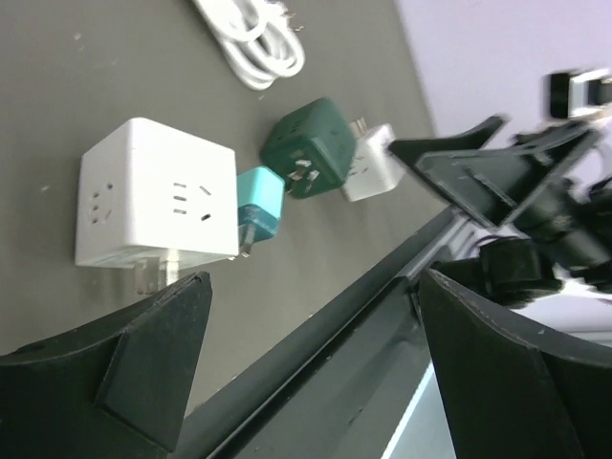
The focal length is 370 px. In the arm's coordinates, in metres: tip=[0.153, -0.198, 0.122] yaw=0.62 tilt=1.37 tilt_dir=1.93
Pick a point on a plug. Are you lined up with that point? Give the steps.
Plug: at (260, 185)
Going straight down, the gripper lands at: (164, 307)
Offset right in the picture ~ 0.033 m
Offset up in the picture ~ 0.079 m
Picture right, in the arm's axes = (cos(yaw), sin(yaw)) = (cos(0.62), sin(0.62)) = (0.814, 0.581)
Picture up, in the arm's axes = (-sin(yaw), cos(yaw)) = (-0.581, 0.814)
Move = offset right * picture right + offset up * picture up = 0.033 * (0.814, 0.581) + 0.079 * (-0.581, 0.814) = (-0.019, 0.083) m
Goal = tip + move = (0.153, -0.198) + (-0.019, 0.083) = (0.134, -0.115) m
Distance to move = sqrt((-0.019)**2 + 0.083**2) = 0.085 m
Lined up (within 0.02 m)? 0.085 >= 0.02, so no
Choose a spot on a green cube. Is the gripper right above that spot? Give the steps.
Green cube: at (309, 148)
Going straight down, the gripper lands at: (164, 307)
Offset right in the picture ~ 0.072 m
Offset up in the picture ~ 0.125 m
Picture right, in the arm's axes = (cos(yaw), sin(yaw)) = (cos(0.62), sin(0.62)) = (0.814, 0.581)
Picture up, in the arm's axes = (-sin(yaw), cos(yaw)) = (-0.581, 0.814)
Move = offset right * picture right + offset up * picture up = 0.072 * (0.814, 0.581) + 0.125 * (-0.581, 0.814) = (-0.014, 0.144) m
Goal = tip + move = (0.153, -0.198) + (-0.014, 0.144) = (0.139, -0.054) m
Distance to move = sqrt((-0.014)**2 + 0.144**2) = 0.145 m
Lined up (within 0.02 m)? 0.145 >= 0.02, so no
